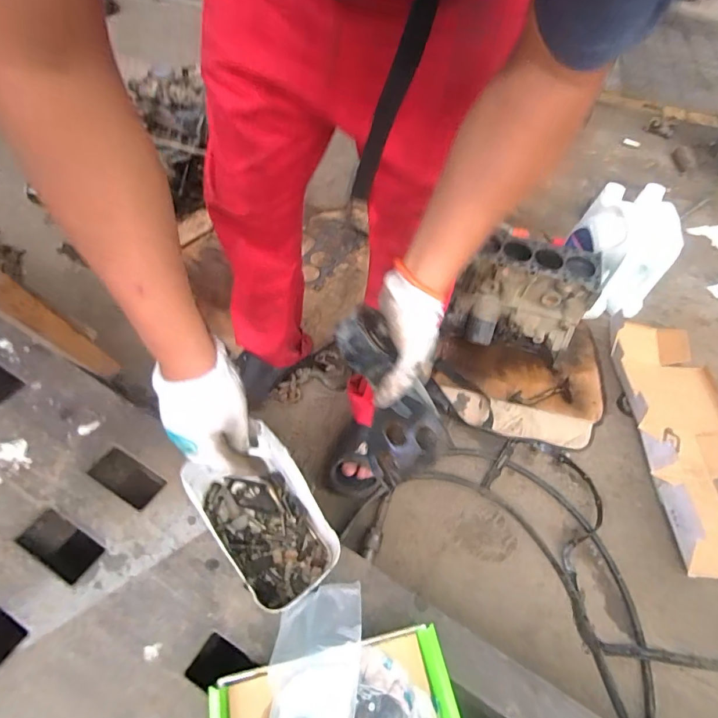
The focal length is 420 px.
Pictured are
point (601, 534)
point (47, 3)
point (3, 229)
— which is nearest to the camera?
point (47, 3)

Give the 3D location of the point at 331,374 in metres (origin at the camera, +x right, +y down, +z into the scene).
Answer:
(-0.067, 0.041, 1.052)

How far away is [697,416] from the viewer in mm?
1042

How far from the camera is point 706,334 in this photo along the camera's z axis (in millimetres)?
1228

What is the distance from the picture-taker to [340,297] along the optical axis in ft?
4.018

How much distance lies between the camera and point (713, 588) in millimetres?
798

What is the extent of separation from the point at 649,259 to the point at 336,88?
1.063m

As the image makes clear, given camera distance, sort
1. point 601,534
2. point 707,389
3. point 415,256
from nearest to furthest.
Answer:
point 415,256
point 601,534
point 707,389

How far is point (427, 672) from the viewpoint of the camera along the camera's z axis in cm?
49.5

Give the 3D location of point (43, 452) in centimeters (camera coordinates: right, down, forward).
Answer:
(-45.9, 13.7, 62.6)

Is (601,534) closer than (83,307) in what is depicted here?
Yes

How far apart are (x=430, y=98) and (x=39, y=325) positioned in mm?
557

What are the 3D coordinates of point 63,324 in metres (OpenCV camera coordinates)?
(-0.405, -0.047, 0.594)

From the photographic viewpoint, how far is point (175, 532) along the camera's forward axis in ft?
1.917

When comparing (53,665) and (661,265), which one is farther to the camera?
(661,265)

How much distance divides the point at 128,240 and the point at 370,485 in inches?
26.39

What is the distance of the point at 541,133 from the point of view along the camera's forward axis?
357 millimetres

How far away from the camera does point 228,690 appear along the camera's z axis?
0.466 m

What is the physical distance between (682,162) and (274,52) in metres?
1.965

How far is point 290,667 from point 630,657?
0.654 meters

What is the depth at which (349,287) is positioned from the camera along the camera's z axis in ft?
4.110

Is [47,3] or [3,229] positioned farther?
[3,229]

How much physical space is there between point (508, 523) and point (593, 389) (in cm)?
43.2
